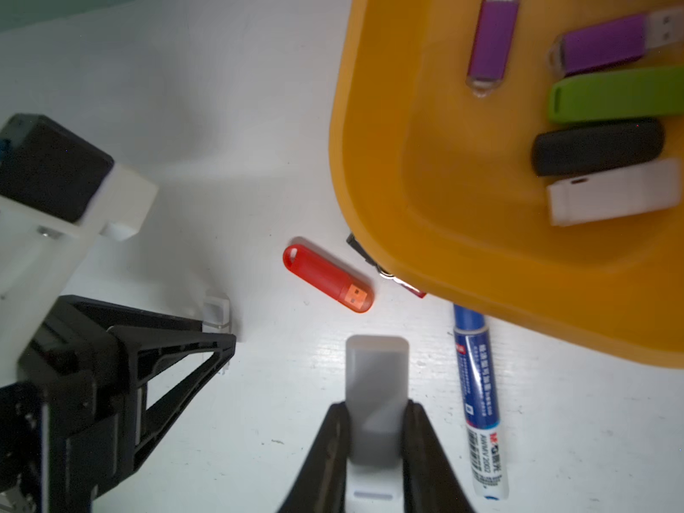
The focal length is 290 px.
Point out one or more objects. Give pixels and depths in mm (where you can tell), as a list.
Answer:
- red drive (328, 280): 177 mm
- white flash drive (376, 369): 82 mm
- yellow box (445, 231)
- blue marker (479, 390): 152 mm

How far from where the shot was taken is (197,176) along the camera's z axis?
210mm

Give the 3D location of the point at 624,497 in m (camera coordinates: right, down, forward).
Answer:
(0.161, 0.128, 0.150)

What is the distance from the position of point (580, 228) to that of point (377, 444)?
0.14m

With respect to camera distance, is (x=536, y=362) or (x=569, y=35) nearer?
(x=569, y=35)

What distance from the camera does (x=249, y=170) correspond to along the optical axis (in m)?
0.20

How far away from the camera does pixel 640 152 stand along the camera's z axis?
4.61 inches

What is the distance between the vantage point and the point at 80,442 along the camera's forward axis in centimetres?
12.1

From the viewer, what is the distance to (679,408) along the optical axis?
0.14 metres

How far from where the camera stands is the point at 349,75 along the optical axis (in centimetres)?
10.1

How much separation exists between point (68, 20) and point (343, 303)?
0.27 m

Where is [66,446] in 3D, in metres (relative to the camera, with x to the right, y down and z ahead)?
(-0.103, 0.067, 0.118)

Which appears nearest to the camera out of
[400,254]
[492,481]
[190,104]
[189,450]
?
[400,254]

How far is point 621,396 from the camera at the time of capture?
143mm

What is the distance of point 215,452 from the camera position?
24.9cm

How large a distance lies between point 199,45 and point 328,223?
0.14 m

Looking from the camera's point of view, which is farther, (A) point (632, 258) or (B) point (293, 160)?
(B) point (293, 160)

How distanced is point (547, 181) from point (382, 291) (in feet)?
0.35
